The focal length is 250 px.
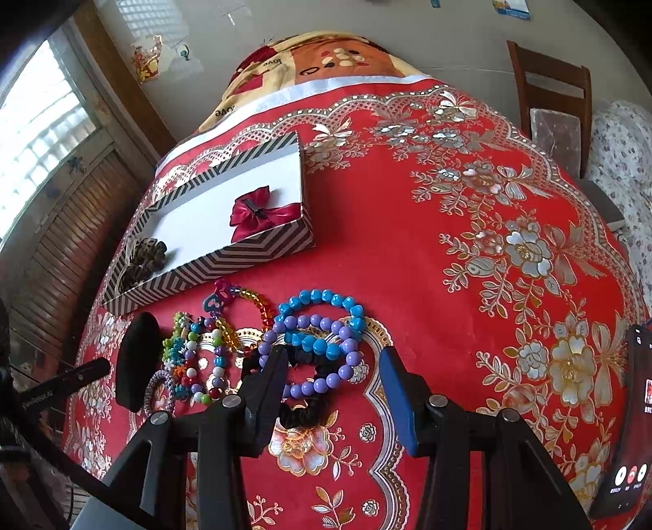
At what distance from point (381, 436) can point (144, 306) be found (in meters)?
0.32

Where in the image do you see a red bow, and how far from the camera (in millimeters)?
(261, 212), 244 millimeters

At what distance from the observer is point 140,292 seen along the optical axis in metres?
0.24

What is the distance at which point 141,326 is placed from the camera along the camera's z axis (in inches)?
7.99

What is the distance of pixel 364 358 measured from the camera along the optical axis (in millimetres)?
161

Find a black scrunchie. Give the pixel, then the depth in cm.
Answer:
(300,412), 14.6 cm

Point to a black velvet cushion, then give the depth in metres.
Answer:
(135, 359), 0.191 metres

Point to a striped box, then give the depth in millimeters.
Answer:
(245, 253), 216 millimeters

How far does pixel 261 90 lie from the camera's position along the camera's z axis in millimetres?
421

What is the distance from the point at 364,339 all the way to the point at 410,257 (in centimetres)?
7.6

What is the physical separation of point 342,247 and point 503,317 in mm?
143

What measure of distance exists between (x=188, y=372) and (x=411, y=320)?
187mm

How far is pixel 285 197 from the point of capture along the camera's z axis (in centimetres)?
28.4

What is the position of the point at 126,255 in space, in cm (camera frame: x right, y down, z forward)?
(-32.2, -5.4, 30.4)

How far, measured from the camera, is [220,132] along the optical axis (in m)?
0.44

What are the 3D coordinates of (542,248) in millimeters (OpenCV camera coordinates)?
(186, -36, 156)

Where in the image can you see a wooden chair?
(554, 106)

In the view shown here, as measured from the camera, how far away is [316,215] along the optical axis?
251 millimetres

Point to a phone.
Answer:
[632,420]

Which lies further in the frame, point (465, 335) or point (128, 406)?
point (128, 406)

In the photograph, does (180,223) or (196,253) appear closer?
(196,253)

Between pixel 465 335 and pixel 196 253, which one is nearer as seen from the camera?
pixel 465 335

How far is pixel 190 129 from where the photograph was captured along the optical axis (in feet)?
2.27
